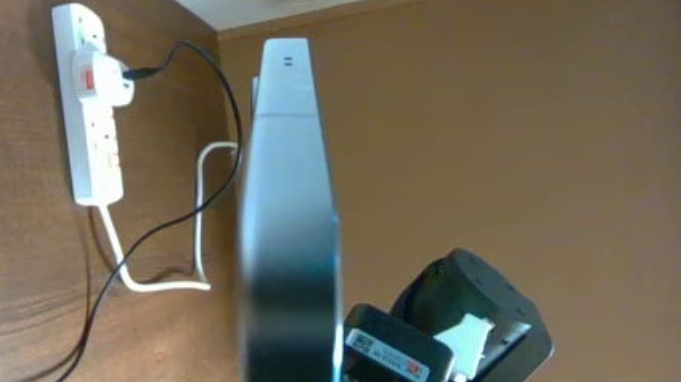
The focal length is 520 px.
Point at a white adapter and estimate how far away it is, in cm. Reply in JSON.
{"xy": [97, 90], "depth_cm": 51.3}
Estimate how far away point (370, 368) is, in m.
0.189
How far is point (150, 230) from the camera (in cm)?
68.2
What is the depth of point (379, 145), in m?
0.910
